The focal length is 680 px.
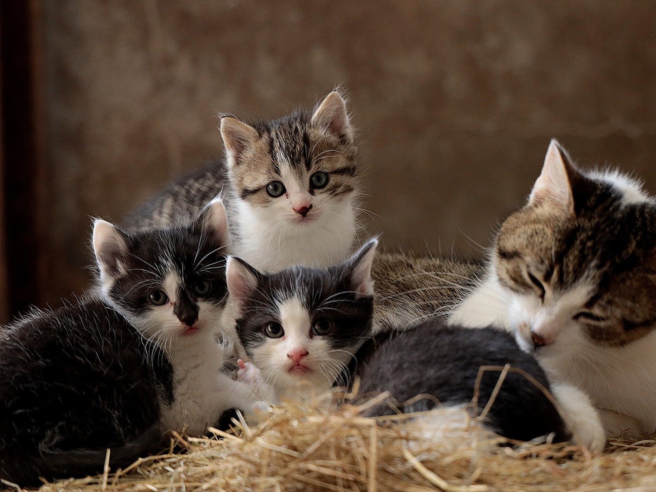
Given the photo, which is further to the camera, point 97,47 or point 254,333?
point 97,47

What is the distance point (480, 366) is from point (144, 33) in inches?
176

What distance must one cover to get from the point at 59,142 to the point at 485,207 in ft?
11.8

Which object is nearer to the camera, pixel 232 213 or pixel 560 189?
pixel 560 189

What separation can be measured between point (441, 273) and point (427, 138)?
3.05 m

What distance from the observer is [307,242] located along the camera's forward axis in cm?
308

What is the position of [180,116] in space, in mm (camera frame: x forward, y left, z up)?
(5527, 1190, 1050)

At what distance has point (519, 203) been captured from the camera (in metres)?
2.91

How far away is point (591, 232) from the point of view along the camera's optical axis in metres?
2.12

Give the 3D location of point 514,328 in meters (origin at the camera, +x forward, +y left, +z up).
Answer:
(2.18, -0.60, -0.26)

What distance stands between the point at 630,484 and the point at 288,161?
192 cm

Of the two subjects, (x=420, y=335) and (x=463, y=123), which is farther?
(x=463, y=123)

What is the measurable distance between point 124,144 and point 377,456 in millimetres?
4402

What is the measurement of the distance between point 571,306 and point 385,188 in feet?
12.6

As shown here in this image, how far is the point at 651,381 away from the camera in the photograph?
2.21m

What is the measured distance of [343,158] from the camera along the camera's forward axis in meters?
3.24

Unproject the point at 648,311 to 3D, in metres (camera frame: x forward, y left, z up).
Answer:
(2.09, -0.99, -0.20)

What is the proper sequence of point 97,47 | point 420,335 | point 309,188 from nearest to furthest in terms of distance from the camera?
point 420,335 < point 309,188 < point 97,47

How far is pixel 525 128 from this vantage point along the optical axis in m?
5.84

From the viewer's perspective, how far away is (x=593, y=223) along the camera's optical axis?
215 centimetres

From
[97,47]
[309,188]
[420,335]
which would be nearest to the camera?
[420,335]

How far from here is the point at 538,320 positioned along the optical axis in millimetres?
2057

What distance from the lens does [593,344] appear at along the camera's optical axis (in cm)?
210
